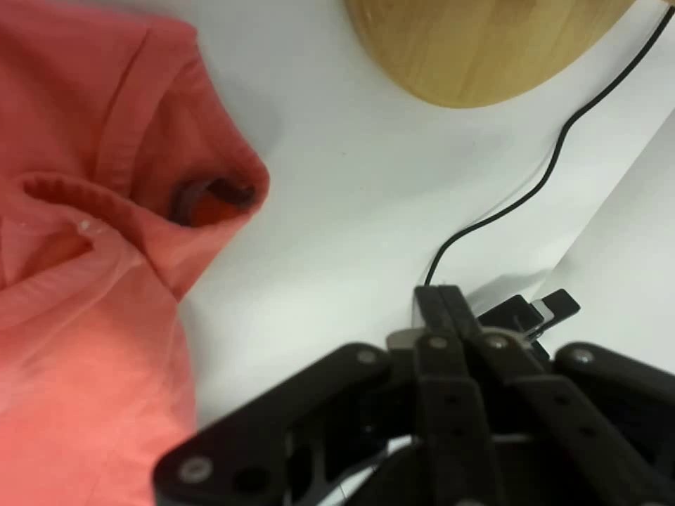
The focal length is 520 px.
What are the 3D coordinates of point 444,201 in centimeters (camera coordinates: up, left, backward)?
(3.0, -6.3, -30.1)

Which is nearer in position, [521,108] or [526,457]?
[526,457]

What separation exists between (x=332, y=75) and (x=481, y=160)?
121 mm

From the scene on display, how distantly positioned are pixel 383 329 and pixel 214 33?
0.262 metres

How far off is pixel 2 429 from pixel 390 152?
20.3 centimetres

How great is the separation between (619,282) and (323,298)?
0.266 metres

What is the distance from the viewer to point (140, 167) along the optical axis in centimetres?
18.2

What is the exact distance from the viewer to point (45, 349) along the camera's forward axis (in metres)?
0.186

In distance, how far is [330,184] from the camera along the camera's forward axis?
0.804 feet

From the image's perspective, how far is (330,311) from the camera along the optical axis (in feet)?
1.076

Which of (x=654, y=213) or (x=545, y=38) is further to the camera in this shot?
(x=654, y=213)

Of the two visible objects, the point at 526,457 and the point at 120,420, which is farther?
the point at 120,420

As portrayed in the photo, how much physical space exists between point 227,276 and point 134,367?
0.217 feet

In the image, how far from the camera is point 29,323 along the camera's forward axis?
0.177 meters

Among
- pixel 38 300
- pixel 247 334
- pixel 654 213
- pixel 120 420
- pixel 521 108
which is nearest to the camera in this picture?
pixel 38 300

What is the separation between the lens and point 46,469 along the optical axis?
222 mm

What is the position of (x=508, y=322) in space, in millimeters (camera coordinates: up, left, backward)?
(-51, -125, -377)

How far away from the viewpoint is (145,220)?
0.574 feet

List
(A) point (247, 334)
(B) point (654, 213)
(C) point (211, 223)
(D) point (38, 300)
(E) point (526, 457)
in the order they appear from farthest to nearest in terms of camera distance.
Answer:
(B) point (654, 213) > (A) point (247, 334) > (C) point (211, 223) > (D) point (38, 300) > (E) point (526, 457)

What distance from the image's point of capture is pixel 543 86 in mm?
269

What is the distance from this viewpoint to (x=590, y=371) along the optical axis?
4.47 inches

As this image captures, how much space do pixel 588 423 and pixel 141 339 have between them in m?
0.166

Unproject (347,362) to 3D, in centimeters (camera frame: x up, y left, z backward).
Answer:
(-2.5, -0.2, -11.7)
